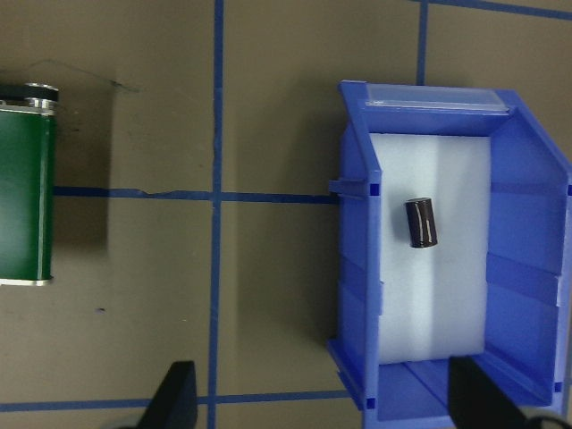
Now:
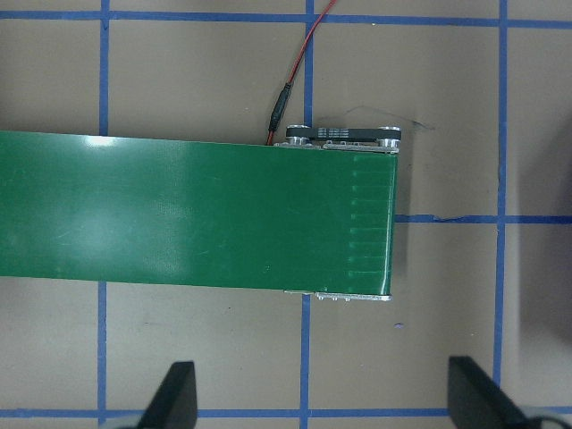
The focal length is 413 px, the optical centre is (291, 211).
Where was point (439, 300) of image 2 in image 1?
[146, 284]
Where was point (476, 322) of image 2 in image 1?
[189, 306]
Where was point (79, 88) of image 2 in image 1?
out of view
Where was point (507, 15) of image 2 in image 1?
out of view
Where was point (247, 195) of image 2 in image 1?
out of view
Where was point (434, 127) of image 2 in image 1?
[138, 89]
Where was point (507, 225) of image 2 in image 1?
[223, 203]
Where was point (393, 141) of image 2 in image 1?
[45, 101]
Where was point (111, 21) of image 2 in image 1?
out of view
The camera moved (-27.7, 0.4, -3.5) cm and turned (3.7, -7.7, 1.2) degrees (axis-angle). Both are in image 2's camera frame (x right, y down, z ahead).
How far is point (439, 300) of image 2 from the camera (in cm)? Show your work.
Same point in image 1: (146, 284)
Lens distortion: small
With the camera's turn undone = (146, 284) rotated by (-3.7, 7.7, -1.2) degrees = (206, 311)
Disparity in x = 206 - 439 = -233 px
Pixels from centre = 206 - 291 = -85 px
Depth = (focal length · move right - pixels from centre · move ahead) / disparity = (413 · (-27.7) - (-85) · (-3.5)) / (-233) = (-11440.1 - 297.5) / (-233) = -11737.6 / (-233) = 50.4 cm
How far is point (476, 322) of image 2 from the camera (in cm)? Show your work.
Same point in image 1: (189, 306)
Lens distortion: small
With the camera's turn undone = (189, 306) rotated by (-3.7, 7.7, -1.2) degrees = (247, 334)
Disparity in x = 247 - 476 = -229 px
Pixels from centre = 247 - 291 = -44 px
Depth = (focal length · move right - pixels from centre · move ahead) / disparity = (413 · (-27.7) - (-44) · (-3.5)) / (-229) = (-11440.1 - 154) / (-229) = -11594.1 / (-229) = 50.6 cm
